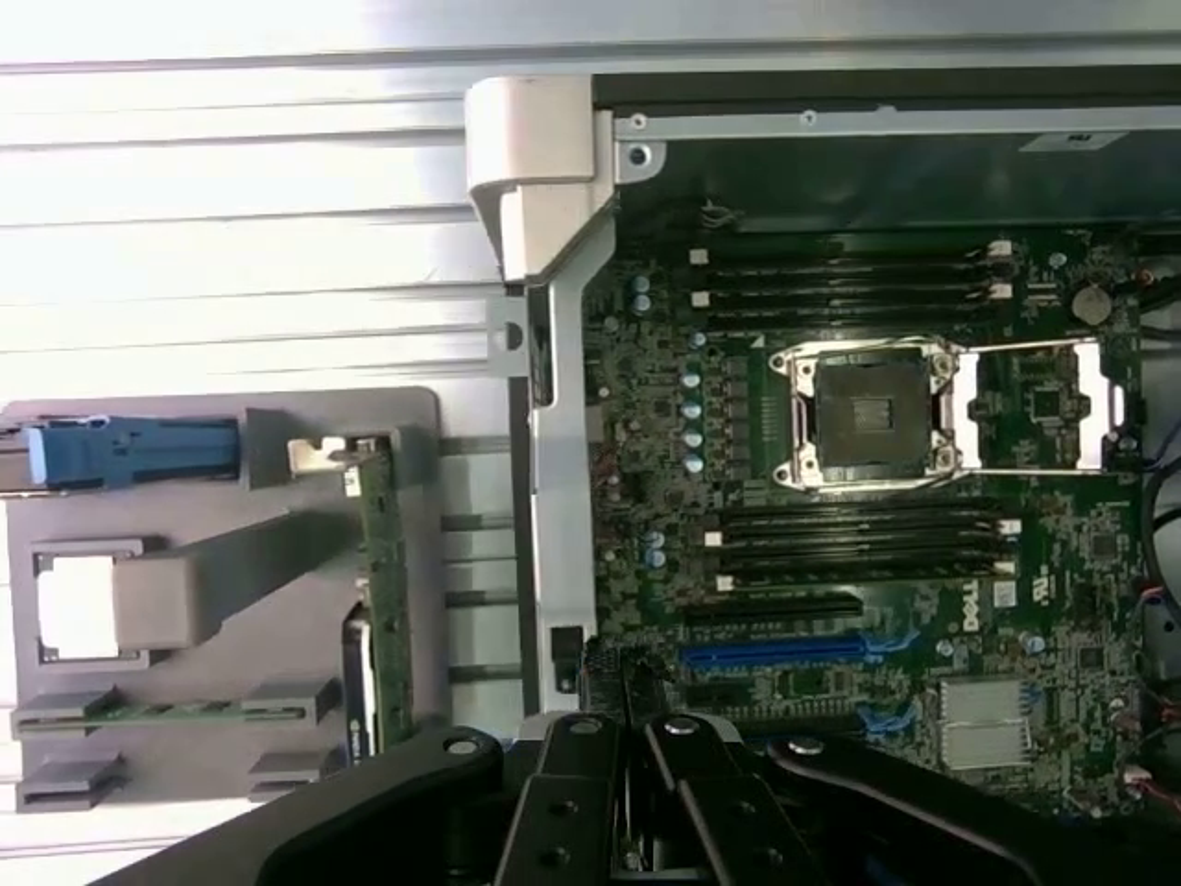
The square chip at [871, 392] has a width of 2.3 inches.
